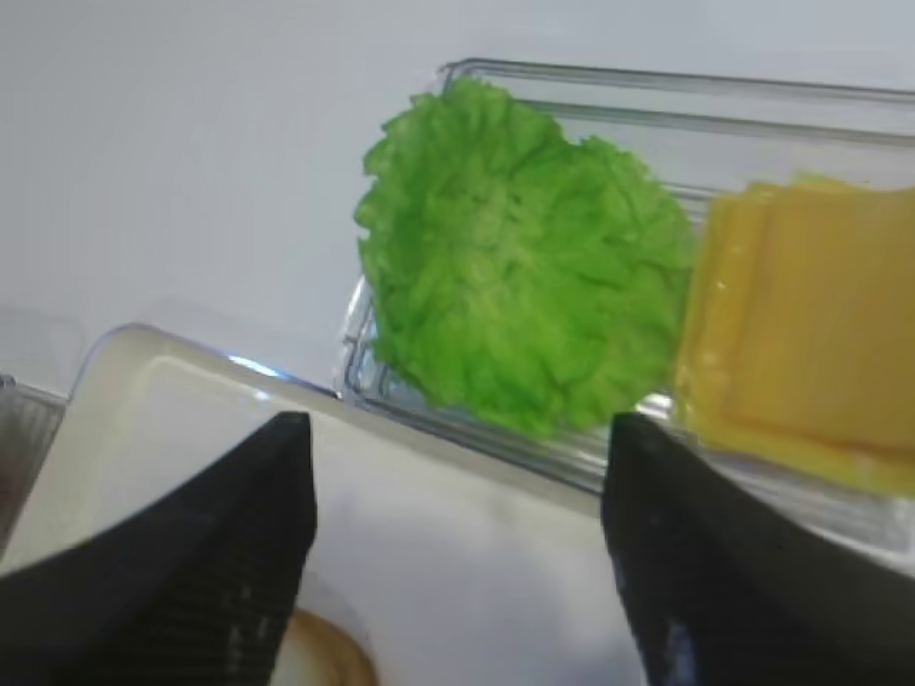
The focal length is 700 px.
For a 1.9 in opening, is the lettuce narrow enough?
no

Let me know the depth of the lettuce. Measure in inches. Roughly is fine.
about 10 in

